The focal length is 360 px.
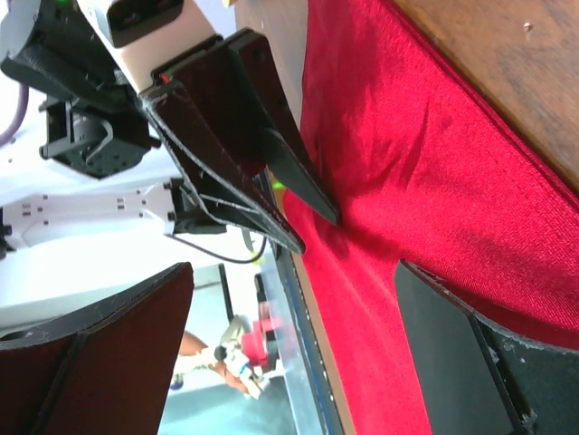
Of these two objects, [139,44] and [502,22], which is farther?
[139,44]

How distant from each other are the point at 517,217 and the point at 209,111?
17.2 centimetres

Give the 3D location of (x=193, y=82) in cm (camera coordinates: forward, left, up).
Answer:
(19.5, 5.7, 7.8)

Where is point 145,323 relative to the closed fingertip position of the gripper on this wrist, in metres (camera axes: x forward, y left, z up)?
(-0.047, 0.042, -0.011)

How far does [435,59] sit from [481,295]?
7.5 centimetres

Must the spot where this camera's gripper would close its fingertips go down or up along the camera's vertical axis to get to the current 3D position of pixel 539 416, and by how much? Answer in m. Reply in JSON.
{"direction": "down", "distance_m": 0.018}

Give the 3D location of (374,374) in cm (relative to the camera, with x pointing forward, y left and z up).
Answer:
(21.5, -4.7, -9.2)

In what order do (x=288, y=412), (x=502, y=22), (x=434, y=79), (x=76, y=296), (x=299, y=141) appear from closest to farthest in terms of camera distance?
1. (x=502, y=22)
2. (x=434, y=79)
3. (x=299, y=141)
4. (x=288, y=412)
5. (x=76, y=296)

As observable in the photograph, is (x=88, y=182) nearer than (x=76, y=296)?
Yes

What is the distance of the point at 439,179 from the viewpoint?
0.399 feet

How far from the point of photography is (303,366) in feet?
1.73

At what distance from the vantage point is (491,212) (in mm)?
100

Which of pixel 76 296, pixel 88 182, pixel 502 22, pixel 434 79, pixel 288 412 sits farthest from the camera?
pixel 76 296

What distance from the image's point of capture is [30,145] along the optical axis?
0.30m

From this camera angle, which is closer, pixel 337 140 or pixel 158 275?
pixel 158 275

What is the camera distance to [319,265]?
0.29m

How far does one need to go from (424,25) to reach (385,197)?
71mm

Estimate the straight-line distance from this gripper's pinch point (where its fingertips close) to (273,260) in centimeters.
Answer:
49.0

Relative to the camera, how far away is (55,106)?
0.30 meters

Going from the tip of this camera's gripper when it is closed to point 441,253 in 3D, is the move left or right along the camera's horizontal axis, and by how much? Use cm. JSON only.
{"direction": "right", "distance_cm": 5.4}

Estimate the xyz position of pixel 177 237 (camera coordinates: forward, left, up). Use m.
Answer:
(0.528, 0.177, -0.022)

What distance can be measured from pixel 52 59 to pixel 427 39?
216mm

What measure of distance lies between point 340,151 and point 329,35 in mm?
63

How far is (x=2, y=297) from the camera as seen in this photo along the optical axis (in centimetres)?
254.2

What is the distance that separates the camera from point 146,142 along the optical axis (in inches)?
11.82

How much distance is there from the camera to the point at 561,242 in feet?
0.26

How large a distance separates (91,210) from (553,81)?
49.5 centimetres
